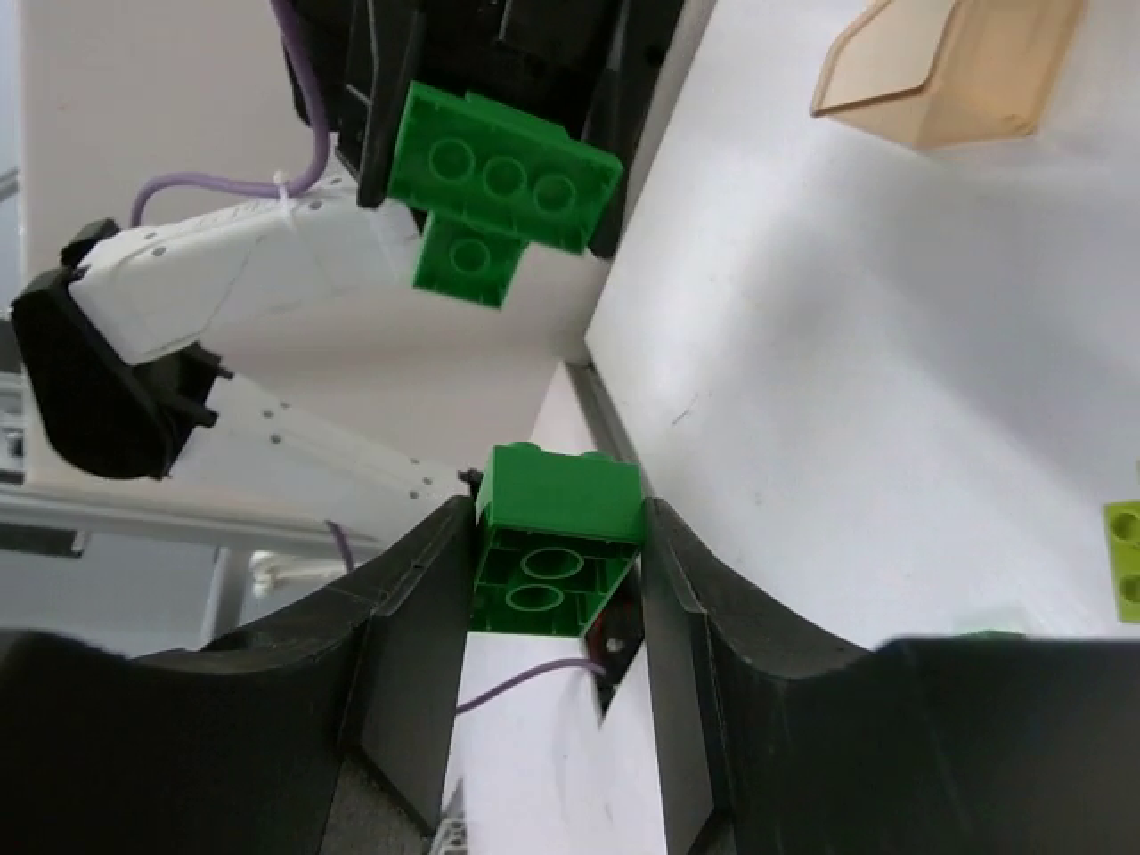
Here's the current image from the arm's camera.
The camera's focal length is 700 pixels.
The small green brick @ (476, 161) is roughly 33 mm across.
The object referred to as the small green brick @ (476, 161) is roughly 60 mm long.
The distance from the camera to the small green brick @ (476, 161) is 192 mm.
